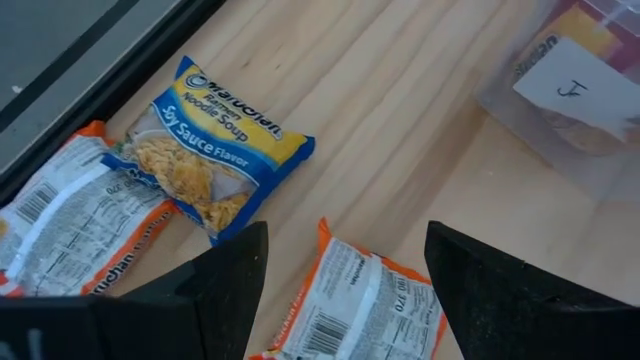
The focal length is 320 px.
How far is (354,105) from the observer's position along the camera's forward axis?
0.967ft

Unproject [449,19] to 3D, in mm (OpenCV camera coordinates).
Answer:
(124, -159, 313)

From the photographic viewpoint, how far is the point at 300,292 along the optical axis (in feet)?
0.77

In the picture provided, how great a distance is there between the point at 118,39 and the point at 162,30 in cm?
4.1

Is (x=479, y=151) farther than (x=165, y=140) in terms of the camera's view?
Yes

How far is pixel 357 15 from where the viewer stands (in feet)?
1.04

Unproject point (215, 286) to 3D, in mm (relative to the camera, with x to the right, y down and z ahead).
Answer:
(-21, 21, 65)

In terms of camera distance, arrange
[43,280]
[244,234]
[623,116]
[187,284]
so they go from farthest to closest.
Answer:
[43,280]
[623,116]
[244,234]
[187,284]

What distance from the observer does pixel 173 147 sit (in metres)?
0.24

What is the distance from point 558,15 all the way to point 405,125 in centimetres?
13.3

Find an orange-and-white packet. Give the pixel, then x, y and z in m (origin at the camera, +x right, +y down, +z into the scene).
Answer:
(70, 220), at (-0.188, 0.028, 0.240)

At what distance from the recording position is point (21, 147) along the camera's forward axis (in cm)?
27.3

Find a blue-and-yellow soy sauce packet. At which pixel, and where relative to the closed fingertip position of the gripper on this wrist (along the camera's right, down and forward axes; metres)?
(206,165), offset (-0.094, -0.032, 0.126)

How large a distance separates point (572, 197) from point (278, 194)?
24.9 cm

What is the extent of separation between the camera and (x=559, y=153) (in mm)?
277

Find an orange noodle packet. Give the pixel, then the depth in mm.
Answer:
[359, 306], 221 mm

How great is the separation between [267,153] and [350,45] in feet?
0.47

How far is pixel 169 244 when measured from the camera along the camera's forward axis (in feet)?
0.88

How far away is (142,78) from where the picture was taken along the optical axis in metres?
0.30

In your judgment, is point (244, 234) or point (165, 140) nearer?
point (244, 234)
